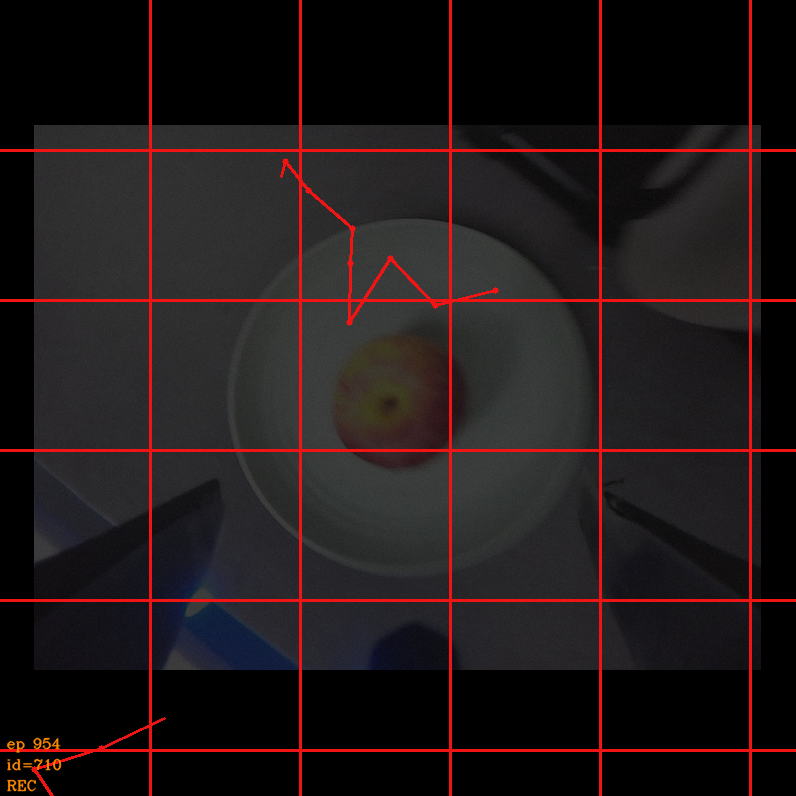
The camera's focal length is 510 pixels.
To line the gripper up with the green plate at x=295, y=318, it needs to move 6.4 cm to the left.
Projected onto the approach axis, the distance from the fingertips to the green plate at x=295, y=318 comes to 18.1 cm.
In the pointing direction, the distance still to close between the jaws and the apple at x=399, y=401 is 11.1 cm.
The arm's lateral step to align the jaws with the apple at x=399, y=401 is 0.3 cm to the left.
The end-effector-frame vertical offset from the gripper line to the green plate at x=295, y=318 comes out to 0.6 cm up.
